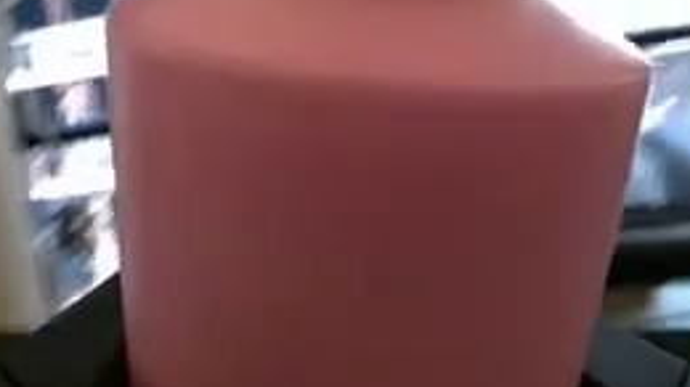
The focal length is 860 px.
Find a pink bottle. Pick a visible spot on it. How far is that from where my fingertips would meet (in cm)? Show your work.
Where the fingertips would meet: pixel (308, 296), depth ≈ 11.0 cm
Pink bottle: pixel (375, 115), depth ≈ 5.7 cm
Forward = object depth - fingertip depth = 5.7 - 11.0 = -5.3 cm
Right of the fingertips ≈ 0.0 cm
Down from the fingertips ≈ -2.1 cm
Total distance = sqrt(forward^2 + right^2 + down^2) = sqrt((-5.3)^2 + 0.0^2 + (-2.1)^2) = 5.7 cm
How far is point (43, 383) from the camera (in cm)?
7.2
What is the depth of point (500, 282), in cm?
6.2
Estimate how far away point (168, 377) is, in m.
0.07
